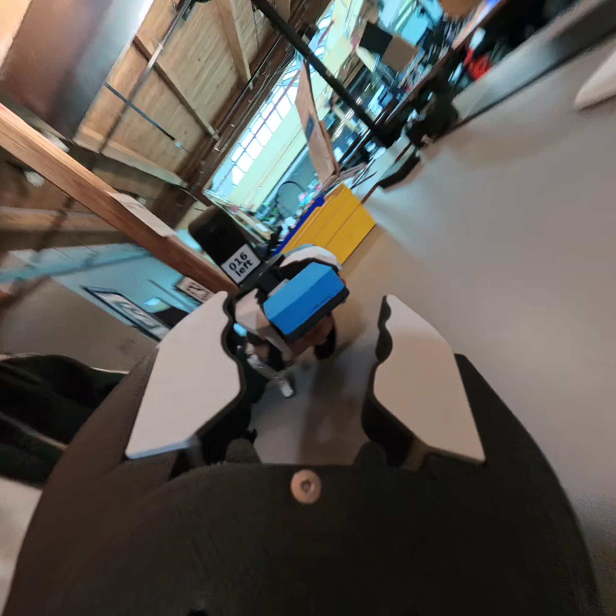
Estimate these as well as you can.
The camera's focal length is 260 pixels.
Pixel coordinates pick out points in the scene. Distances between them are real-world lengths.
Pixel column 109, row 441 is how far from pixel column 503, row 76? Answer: 698 millimeters
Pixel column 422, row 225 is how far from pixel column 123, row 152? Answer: 4519 millimeters
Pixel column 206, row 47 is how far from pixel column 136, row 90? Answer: 1897 millimeters
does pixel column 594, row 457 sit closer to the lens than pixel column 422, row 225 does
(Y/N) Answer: Y
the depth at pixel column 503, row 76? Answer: 449 millimeters
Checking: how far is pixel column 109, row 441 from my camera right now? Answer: 61 millimeters
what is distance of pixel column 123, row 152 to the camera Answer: 3450 millimeters
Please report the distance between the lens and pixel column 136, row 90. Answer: 2836 millimeters
